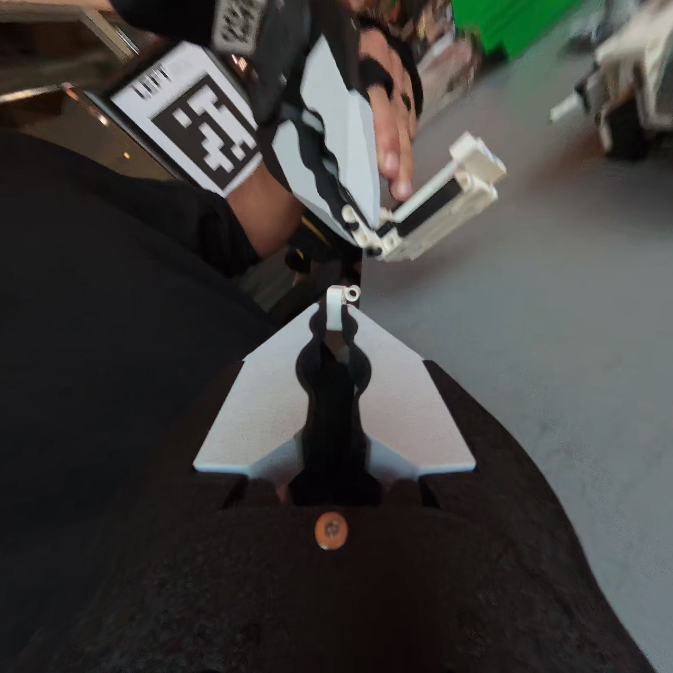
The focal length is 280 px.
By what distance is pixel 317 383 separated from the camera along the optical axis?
0.972ft

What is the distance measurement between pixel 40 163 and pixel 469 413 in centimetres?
38.8

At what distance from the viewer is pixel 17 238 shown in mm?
202

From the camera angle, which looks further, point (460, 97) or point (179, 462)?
point (460, 97)

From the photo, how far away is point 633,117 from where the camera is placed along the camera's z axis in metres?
0.14

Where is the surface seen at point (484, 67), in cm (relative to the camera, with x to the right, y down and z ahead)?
(21.5, -39.1, 41.1)

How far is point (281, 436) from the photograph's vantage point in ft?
0.23

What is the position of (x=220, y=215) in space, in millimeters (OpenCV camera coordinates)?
(-150, -157, 366)

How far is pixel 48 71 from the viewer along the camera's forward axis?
246.6cm

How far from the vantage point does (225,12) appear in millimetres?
161

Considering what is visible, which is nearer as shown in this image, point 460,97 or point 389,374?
point 389,374

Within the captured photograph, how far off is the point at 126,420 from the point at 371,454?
196mm

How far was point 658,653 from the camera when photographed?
0.251ft

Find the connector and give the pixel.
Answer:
(340, 306)

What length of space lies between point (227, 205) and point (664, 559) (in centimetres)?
44.9

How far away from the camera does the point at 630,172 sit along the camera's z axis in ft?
0.52

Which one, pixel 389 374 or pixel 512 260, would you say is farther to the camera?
pixel 512 260

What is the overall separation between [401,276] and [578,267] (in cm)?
13.2
